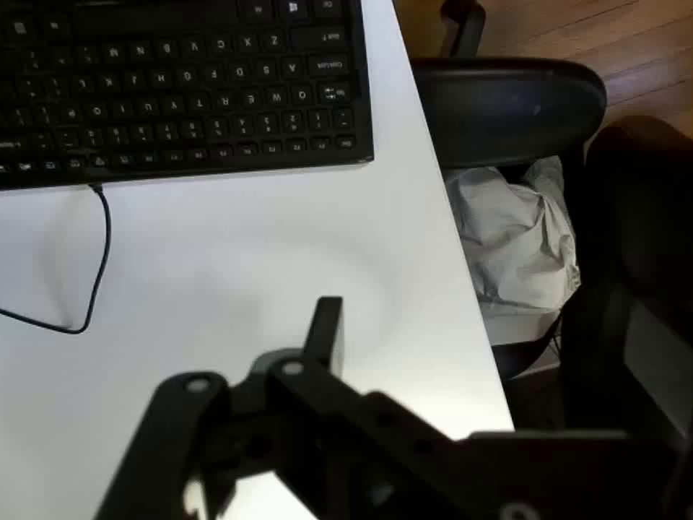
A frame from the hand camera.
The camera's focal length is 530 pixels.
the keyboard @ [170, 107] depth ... 40.2 centimeters
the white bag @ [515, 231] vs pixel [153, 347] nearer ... Pixel [153, 347]
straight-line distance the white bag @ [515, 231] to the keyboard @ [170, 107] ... 42.6 centimeters
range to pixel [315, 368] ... 11.6 centimeters
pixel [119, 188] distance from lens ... 45.2 centimeters
